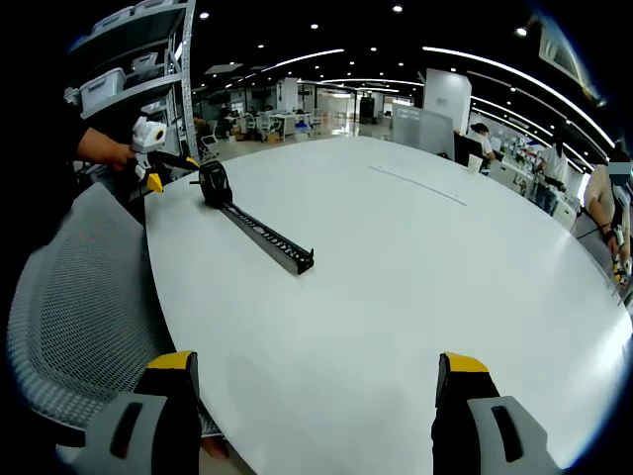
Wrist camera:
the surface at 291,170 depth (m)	0.501
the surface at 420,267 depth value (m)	0.239
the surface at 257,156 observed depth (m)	0.636
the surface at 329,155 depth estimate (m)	0.623
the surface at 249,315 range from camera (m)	0.188
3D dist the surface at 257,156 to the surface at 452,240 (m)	0.626
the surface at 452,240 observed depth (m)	0.283
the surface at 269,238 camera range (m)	0.266
